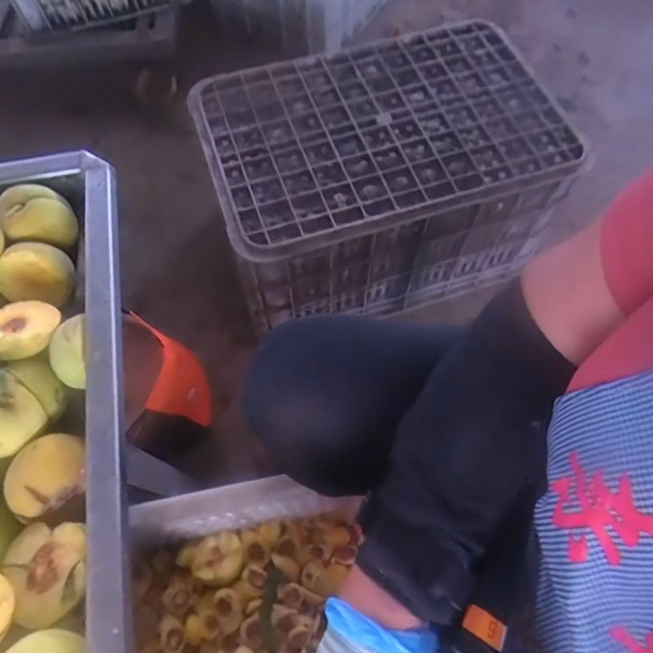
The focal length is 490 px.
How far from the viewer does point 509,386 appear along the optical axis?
0.378m

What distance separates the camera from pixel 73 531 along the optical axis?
0.330 meters

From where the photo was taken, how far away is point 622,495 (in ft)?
0.701

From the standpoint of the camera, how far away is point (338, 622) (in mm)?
267

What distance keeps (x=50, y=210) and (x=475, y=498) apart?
1.331 feet

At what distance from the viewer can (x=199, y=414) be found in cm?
76.3

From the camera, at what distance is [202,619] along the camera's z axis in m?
0.582

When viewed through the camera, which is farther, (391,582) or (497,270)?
(497,270)

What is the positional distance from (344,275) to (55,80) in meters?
0.757

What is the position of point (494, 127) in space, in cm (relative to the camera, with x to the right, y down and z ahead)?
(27.1, -32.0, 79.5)

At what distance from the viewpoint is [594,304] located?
0.249m

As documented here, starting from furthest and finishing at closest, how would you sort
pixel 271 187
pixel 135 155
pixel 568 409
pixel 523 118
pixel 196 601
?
pixel 135 155, pixel 523 118, pixel 271 187, pixel 196 601, pixel 568 409

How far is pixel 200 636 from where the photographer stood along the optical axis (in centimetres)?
57.4

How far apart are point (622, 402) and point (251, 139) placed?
0.650 meters

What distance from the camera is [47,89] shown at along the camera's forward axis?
3.326 feet

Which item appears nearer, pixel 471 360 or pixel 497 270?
pixel 471 360

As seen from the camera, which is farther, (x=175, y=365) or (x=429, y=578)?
(x=175, y=365)

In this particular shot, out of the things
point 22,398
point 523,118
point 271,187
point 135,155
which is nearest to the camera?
point 22,398

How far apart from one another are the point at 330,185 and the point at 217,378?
425 millimetres

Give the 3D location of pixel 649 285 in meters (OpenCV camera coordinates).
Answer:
(0.144, -0.018, 0.221)

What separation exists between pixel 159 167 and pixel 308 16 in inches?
19.28

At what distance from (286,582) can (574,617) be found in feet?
1.392

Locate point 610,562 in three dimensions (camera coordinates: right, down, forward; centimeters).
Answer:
(12.8, 10.7, 22.4)
